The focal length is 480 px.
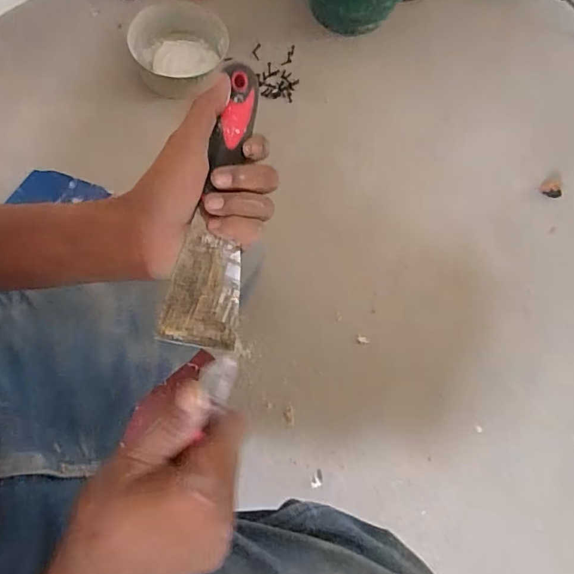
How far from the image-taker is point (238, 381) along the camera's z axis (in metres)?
0.74

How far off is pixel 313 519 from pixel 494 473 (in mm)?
383

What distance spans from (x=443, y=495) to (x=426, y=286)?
29.3cm

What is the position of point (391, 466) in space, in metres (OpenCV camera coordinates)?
(0.137, 0.242, 0.752)

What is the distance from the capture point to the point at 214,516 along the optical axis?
279 mm

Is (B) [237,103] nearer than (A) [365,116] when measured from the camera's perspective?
Yes

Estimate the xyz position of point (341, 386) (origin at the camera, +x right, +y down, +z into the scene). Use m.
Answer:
(0.074, 0.142, 0.775)

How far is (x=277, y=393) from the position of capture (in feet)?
2.48

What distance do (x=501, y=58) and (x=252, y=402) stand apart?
796 millimetres

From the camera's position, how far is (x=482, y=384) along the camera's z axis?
80.6cm

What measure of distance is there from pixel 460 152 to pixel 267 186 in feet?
2.22

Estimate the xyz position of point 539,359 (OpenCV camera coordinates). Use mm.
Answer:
(377, 100, 834)

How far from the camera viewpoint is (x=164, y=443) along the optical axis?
0.28m

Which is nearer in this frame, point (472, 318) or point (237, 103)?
point (237, 103)

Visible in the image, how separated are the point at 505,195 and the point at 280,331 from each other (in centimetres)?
46.4

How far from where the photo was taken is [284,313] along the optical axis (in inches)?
30.91

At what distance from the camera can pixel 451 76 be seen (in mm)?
934

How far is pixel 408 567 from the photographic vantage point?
485 millimetres

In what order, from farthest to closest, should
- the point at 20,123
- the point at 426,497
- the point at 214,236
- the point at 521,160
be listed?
the point at 521,160, the point at 20,123, the point at 426,497, the point at 214,236

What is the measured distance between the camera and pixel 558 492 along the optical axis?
0.78 m

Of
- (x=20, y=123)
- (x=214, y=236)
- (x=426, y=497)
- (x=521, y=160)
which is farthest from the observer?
(x=521, y=160)

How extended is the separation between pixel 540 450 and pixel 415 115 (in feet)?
1.87

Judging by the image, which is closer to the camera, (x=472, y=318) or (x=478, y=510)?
(x=478, y=510)
